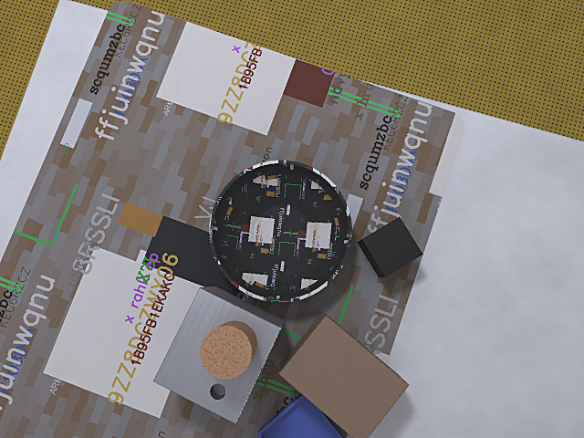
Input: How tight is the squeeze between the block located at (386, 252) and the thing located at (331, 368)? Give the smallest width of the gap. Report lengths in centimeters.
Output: 5.6
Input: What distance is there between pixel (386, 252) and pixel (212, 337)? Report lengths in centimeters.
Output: 16.6
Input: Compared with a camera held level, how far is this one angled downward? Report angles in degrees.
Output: 83
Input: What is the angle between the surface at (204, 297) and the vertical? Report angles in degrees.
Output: 89
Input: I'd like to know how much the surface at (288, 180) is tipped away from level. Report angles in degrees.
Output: 41
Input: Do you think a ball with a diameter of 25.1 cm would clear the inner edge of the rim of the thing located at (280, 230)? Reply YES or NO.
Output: NO.
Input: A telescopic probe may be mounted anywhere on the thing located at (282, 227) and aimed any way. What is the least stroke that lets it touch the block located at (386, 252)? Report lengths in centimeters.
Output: 0.8
